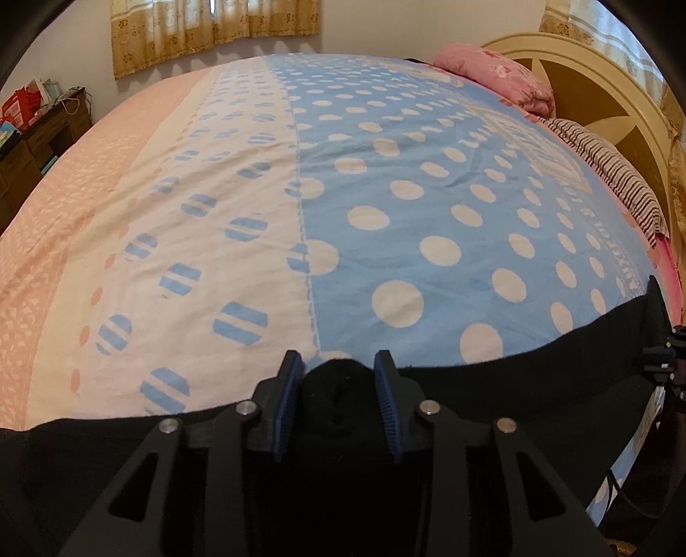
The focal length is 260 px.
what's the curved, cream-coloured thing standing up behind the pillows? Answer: it's the headboard of the bed.
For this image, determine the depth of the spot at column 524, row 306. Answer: 15.0 cm.
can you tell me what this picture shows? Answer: a black gripper holds a piece of black fabric in front of a bed with a patterned cover, in a room with curtained windows.
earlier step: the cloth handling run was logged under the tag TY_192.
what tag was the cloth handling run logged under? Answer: TY_192
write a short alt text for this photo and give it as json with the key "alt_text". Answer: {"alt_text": "two black gripper jaws at a dark cloth, with a bed, pillows and curtains in the background"}
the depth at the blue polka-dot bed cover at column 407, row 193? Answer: 20.5 cm.
